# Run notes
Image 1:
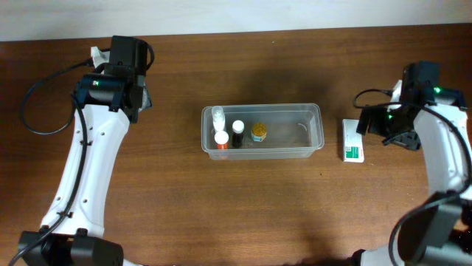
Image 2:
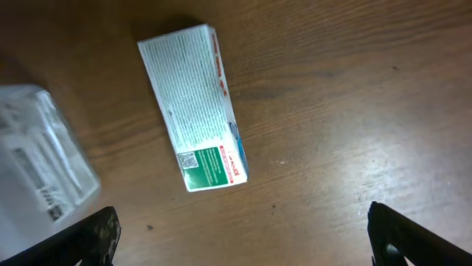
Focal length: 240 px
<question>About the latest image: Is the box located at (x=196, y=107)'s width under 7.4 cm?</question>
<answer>Yep</answer>
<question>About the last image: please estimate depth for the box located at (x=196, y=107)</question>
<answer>17.3 cm</answer>
